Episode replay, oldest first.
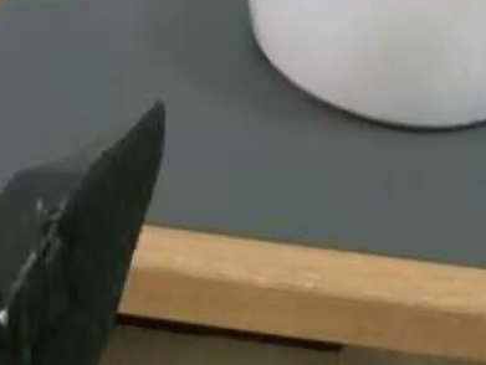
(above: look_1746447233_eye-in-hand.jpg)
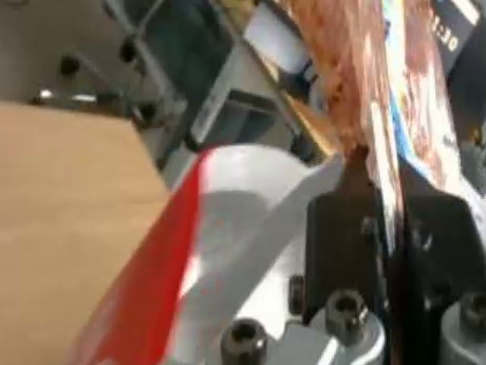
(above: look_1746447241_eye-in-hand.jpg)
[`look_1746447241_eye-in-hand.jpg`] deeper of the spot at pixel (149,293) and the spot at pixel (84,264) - The spot at pixel (84,264).
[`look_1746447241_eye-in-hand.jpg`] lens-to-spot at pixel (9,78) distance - 222 centimeters.
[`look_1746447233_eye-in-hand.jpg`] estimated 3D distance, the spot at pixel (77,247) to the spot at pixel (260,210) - 19 centimeters.
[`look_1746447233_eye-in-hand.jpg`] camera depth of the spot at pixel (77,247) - 10 centimeters.
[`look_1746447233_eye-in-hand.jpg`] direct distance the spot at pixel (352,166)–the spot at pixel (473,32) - 8 centimeters.
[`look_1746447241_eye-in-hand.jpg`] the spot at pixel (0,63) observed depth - 224 centimeters.
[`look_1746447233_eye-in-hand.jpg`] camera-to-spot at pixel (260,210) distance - 28 centimeters.
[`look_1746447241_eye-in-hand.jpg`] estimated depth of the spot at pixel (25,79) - 227 centimeters.
